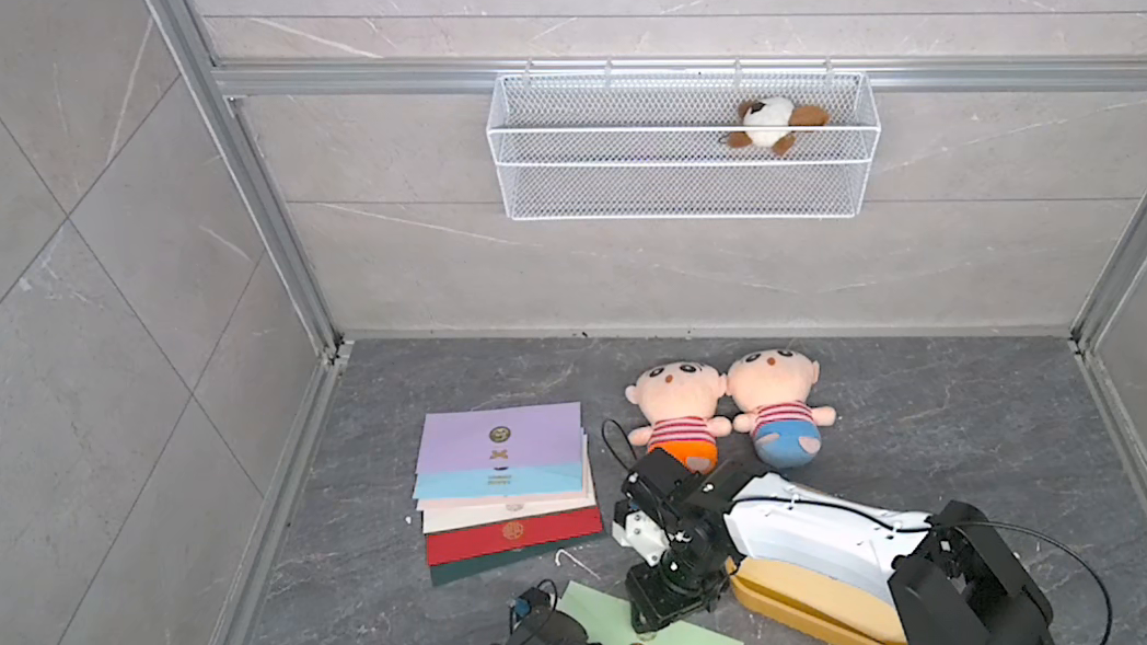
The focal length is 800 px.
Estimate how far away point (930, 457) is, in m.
1.088
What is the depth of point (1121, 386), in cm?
121.6
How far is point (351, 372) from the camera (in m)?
1.197
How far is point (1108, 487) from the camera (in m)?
1.058
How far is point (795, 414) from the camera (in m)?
1.046
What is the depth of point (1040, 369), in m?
1.191
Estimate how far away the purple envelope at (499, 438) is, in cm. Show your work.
Real size ≈ 22.3 cm
Endpoints: (418, 443), (580, 432)
Size in pixels = √((580 - 418)² + (443 - 432)²) = 162 px
Depth = focal length · real size / size in pixels = 800 · 22.3 / 162 = 110.1 cm
